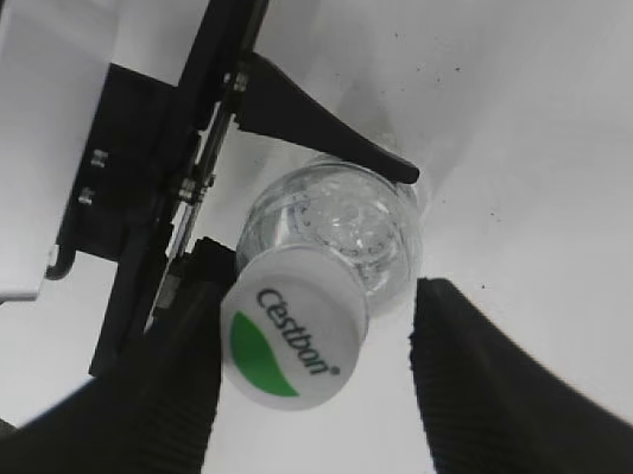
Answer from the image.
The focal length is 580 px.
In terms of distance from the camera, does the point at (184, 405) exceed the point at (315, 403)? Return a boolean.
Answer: false
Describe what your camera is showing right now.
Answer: A clear bottle with a white cap sits over a pale surface, with a black mechanical gripper beside it and my own dark, blurry fingers at the bottom of the view.
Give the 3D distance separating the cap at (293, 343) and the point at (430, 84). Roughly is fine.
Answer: about 19 cm
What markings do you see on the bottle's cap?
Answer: "C'estbon" lettering and a green shape
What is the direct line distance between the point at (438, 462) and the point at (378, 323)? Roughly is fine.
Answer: about 19 cm
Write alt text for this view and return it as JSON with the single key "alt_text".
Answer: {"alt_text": "Close view of a clear bottle with a white cap beside a black mechanical gripper, with blurred dark gripper fingers in the foreground"}
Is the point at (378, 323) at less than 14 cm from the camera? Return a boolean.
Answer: false
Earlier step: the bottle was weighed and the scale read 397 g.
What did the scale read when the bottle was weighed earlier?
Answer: 397 g
